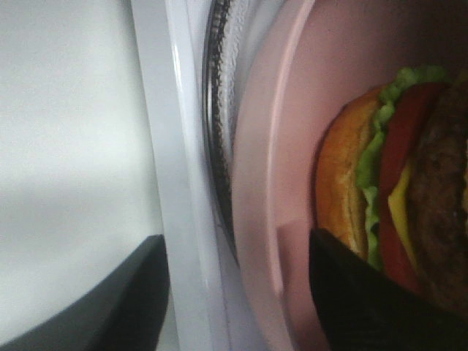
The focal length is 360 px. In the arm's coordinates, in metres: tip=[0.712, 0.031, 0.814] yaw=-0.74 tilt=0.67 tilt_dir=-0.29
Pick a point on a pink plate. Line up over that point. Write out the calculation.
Pink plate: pixel (270, 161)
Where the gripper would land: (249, 285)
Offset right in the picture ≈ -0.003 m
Offset up in the picture ≈ 0.040 m
Picture right, in the arm's axes = (cos(yaw), sin(yaw)) = (cos(-0.74), sin(-0.74)) = (0.738, -0.674)
Picture up, in the arm's axes = (-sin(yaw), cos(yaw)) = (0.674, 0.738)
Move = offset right × picture right + offset up × picture up = -0.003 × (0.738, -0.674) + 0.040 × (0.674, 0.738) = (0.025, 0.032) m
Target = tip + move = (0.712, 0.031) + (0.025, 0.032) = (0.737, 0.063) m
Distance to move = √(0.025² + 0.032²) = 0.041 m
Lined up to begin with (within 0.02 m)? 0.041 ≥ 0.02, so no
